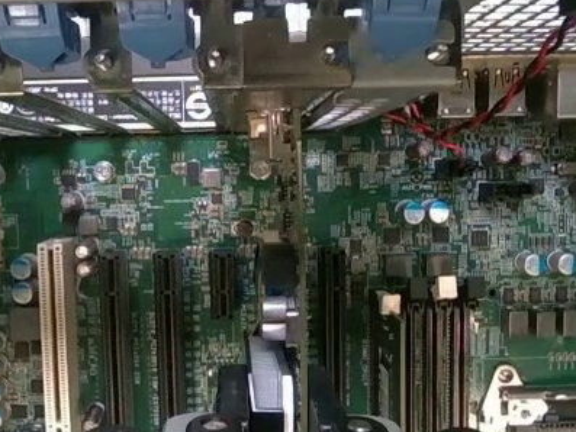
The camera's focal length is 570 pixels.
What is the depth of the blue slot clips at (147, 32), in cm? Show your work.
Physical span ~ 1.2 cm
Edges: (121, 35), (192, 28)
Span in pixels = sqrt((192 - 121)**2 + (35 - 28)**2) = 71 px
Depth = focal length * physical span / span in pixels = 570 * 1.2 / 71 = 9.6 cm
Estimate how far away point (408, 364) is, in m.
0.217
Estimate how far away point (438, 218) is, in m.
0.208
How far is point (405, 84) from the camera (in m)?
0.105
